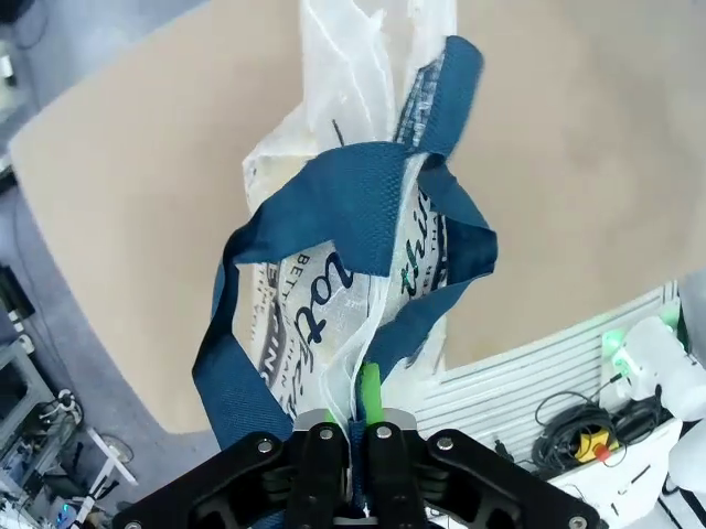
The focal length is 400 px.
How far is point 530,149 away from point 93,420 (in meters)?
2.178

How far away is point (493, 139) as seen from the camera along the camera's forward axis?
0.454 metres

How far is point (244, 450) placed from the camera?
101mm

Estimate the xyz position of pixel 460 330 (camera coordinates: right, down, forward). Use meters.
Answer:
(0.146, 0.066, 0.567)

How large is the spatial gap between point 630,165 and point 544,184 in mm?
151

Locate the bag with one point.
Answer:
(353, 265)

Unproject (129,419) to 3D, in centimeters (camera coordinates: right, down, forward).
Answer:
(-113.1, 65.8, 165.0)

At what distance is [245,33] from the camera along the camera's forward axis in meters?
0.341

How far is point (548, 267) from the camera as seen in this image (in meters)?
0.528

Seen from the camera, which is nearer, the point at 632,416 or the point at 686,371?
the point at 686,371

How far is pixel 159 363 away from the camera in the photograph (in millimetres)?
512

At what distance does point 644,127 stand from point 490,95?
0.829 ft

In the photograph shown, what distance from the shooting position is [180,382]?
0.528m

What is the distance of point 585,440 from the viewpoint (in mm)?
849

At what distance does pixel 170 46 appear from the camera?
337 mm

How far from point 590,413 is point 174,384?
0.933 m

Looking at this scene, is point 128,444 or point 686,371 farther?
point 128,444

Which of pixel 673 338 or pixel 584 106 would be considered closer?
pixel 584 106
